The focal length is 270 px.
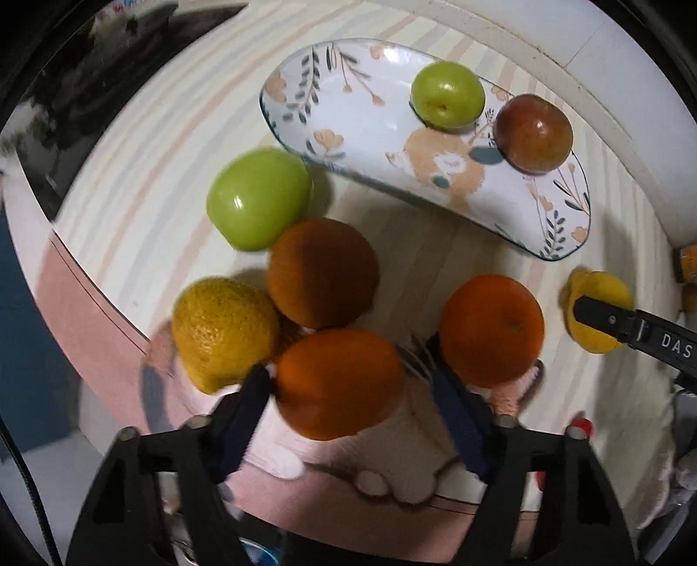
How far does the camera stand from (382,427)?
153 millimetres

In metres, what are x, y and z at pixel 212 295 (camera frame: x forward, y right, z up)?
(0.108, -0.061, 0.000)

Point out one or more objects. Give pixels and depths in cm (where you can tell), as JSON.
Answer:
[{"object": "yellow-green citrus", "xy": [225, 333], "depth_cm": 10.4}, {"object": "red-brown fruit", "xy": [534, 133], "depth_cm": 12.3}, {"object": "floral plate", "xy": [357, 118], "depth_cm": 16.4}, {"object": "pink patterned mat", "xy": [87, 314]}, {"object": "dark brown fruit", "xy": [323, 272], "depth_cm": 11.1}, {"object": "yellow lemon", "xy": [597, 339]}]

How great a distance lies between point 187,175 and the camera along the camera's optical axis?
0.160 metres

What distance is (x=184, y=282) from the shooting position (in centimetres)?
15.4

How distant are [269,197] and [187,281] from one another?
3.48 inches

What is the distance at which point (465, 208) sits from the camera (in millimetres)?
151

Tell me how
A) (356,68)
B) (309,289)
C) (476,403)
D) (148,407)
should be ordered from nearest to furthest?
(476,403), (309,289), (148,407), (356,68)

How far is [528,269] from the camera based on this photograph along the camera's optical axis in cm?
16.9

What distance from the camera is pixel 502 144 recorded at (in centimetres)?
15.4

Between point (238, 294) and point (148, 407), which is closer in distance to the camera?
point (238, 294)

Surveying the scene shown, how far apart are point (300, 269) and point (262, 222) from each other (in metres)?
0.032

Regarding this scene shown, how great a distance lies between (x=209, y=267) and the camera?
6.13 inches

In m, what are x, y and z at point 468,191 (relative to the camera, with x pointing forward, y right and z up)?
(0.162, 0.081, 0.072)

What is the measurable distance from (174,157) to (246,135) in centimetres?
6.6

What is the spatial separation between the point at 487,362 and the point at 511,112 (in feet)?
0.563

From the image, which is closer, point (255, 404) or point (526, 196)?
point (255, 404)

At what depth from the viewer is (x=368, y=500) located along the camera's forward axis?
0.147 meters
